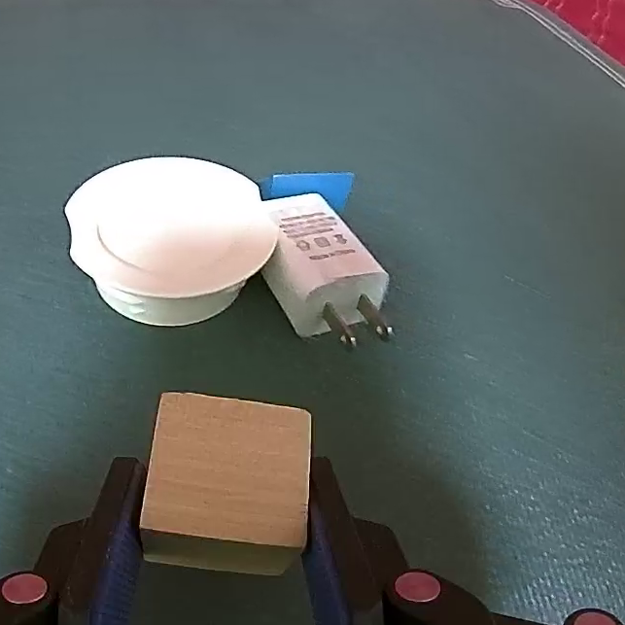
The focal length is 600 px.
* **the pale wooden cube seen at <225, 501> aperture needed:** 2.9 centimeters
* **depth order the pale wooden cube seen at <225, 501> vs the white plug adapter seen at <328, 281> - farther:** the white plug adapter
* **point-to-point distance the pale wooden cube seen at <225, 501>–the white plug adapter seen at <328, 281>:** 8.3 centimeters
